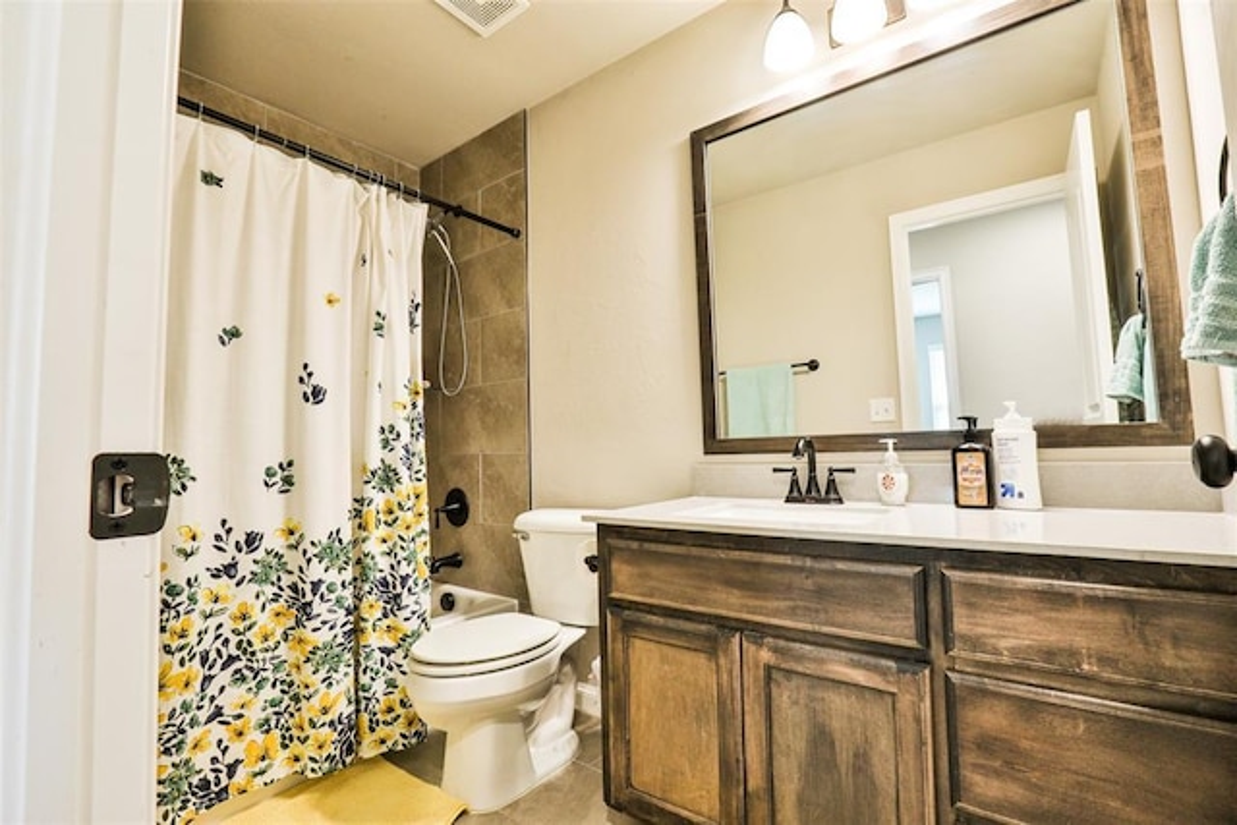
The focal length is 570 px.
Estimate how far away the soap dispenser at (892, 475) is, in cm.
143.1
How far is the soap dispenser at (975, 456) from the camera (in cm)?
130.7
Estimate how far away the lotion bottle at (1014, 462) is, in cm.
125.4
